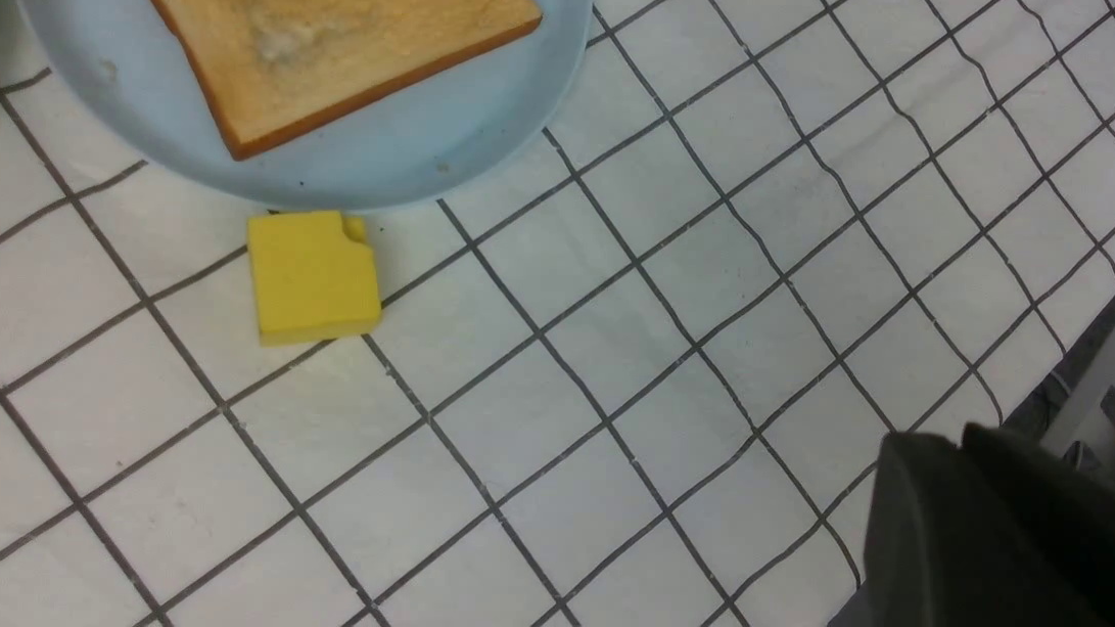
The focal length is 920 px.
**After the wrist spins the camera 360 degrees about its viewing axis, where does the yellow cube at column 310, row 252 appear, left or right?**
left

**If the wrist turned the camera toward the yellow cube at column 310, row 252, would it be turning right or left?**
left

